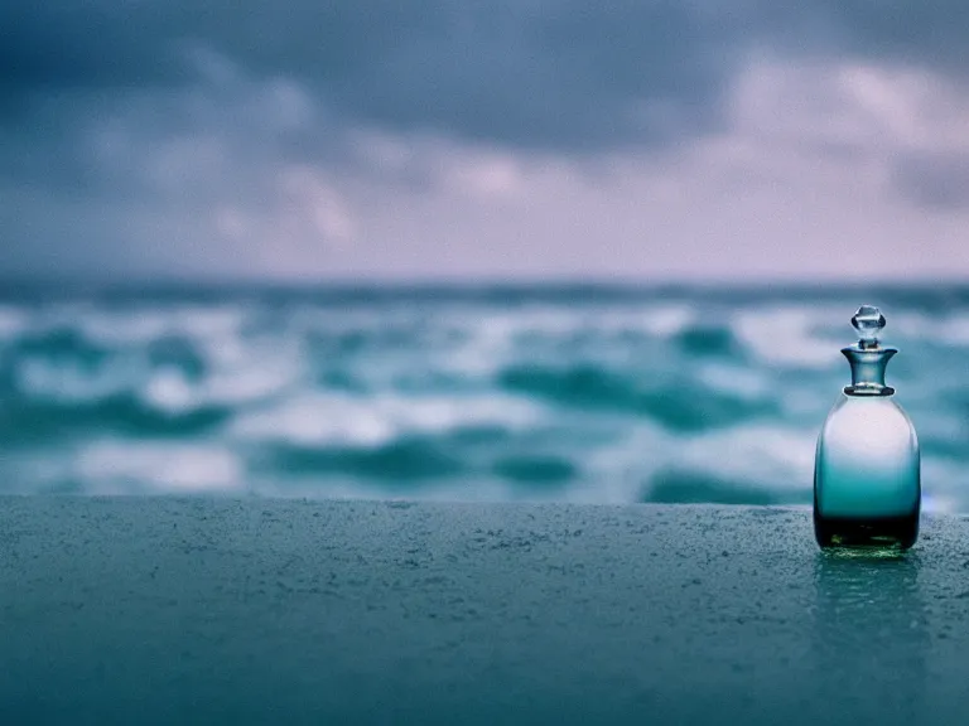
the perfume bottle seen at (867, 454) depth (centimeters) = 95.4
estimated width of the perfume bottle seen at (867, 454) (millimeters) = 55
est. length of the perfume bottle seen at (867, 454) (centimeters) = 13.0
